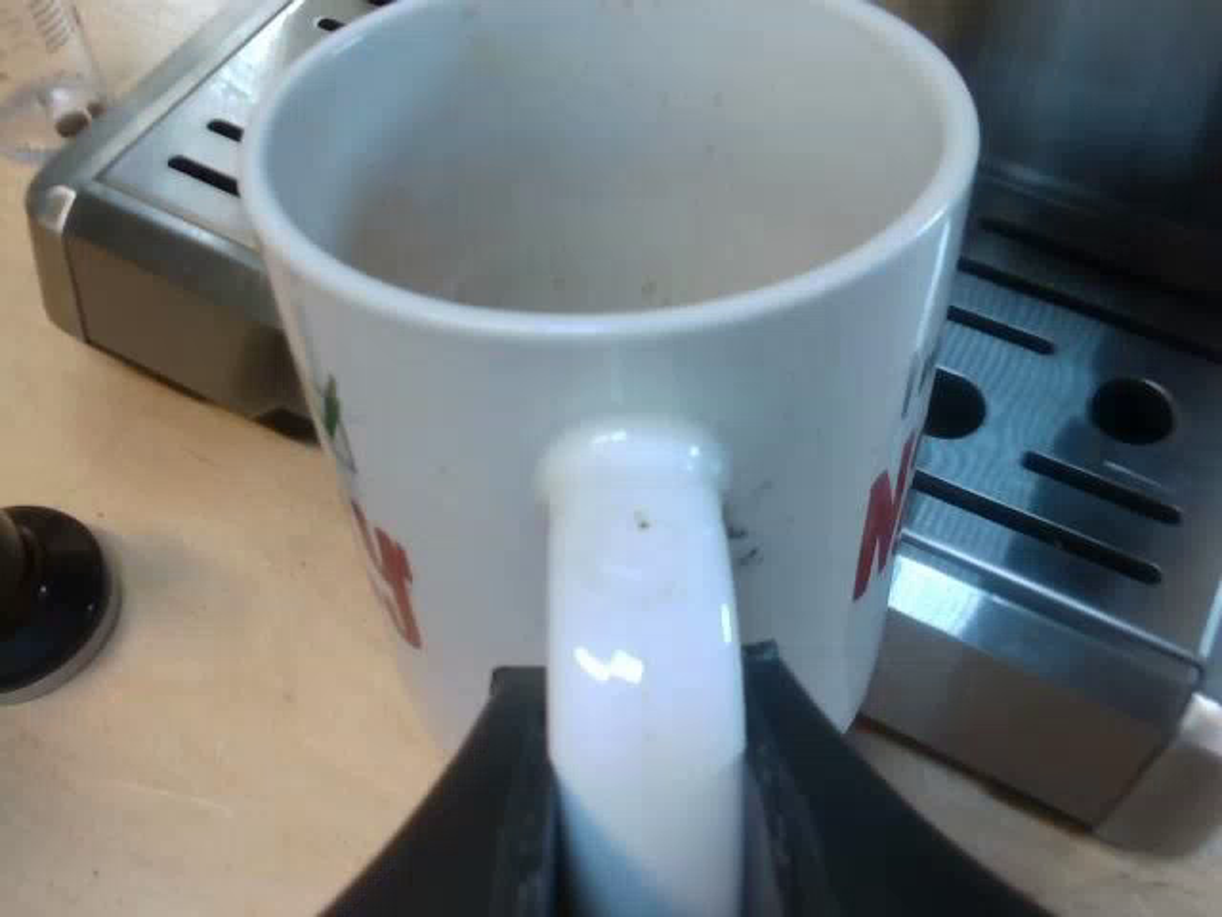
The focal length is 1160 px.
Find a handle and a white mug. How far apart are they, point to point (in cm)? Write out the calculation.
Handle: at (646, 740), depth: about 9.1 cm
White mug: at (608, 256), depth: about 18.5 cm
Gap in the image plane: about 5.6 cm
Depth gap = 18.5 - 9.1 = 9.4 cm
Total distance = sqrt(gap in the image plane^2 + depth gap^2) = sqrt(5.6^2 + 9.4^2) = 10.9 cm
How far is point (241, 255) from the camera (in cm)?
27.9
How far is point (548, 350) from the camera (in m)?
0.110
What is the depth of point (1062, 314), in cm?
27.3
